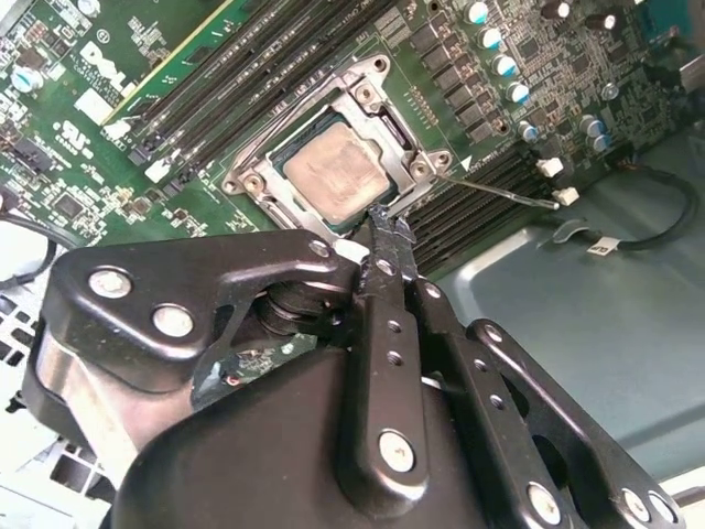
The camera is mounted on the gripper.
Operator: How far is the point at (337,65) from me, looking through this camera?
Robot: Approximately 19.6cm
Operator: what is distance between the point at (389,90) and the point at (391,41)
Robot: Approximately 2.1cm
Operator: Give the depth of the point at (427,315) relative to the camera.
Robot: Approximately 11.2cm
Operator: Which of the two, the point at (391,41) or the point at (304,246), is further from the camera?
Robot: The point at (391,41)
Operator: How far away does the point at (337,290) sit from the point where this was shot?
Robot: Approximately 11.6cm
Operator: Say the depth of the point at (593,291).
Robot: Approximately 19.6cm
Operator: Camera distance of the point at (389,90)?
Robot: Approximately 20.3cm
